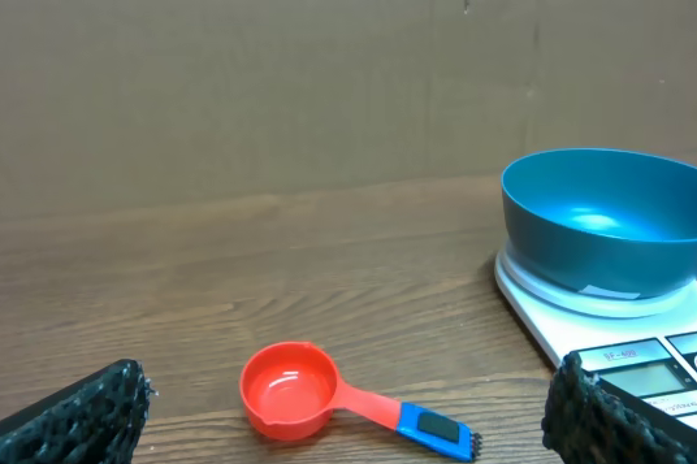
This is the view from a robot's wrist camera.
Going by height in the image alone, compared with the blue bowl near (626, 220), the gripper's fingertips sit lower.
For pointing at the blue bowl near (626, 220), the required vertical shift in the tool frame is down.
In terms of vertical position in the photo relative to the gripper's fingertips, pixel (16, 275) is further up.
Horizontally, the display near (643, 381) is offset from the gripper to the right.
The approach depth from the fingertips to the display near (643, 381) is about 5.1 inches.
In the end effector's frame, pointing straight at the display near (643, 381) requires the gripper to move down.
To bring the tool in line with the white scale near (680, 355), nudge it right.
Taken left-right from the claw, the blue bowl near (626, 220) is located 9.8 inches right.
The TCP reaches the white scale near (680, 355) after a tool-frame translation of 8.8 inches right, 5.0 inches down and 5.9 inches forward.
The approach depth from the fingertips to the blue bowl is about 11.0 inches.
